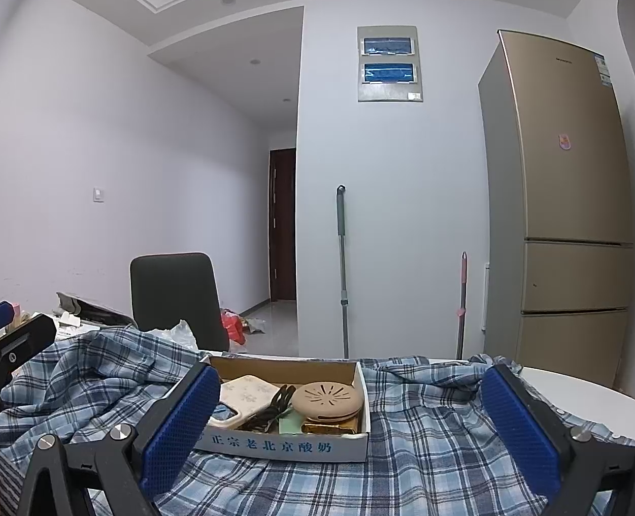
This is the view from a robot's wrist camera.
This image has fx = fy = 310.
(1) From where this photo was taken, how far away is the cardboard box at (289, 444), in metres? Return JSON.
Solution: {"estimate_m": 0.27}
(2) What's the distance from my viewpoint to the spot at (389, 314), in metres? Return JSON.
Solution: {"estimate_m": 1.46}
(3) At what distance from the camera does the spot at (377, 263) appear, in metres? Return JSON.
Solution: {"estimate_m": 1.46}
(4) Distance from camera to the spot at (96, 333): does it exceed 0.6 metres? Return JSON.
Solution: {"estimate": false}
(5) I need the actual distance from the spot at (134, 152) to the cardboard box at (289, 444), not the on-screen one. In metres, please. Return JSON.
Solution: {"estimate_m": 2.29}
(6) Order the spot at (364, 355) and the spot at (228, 137) by distance to the camera: which is closest? Return JSON.
Solution: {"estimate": "spot at (364, 355)"}
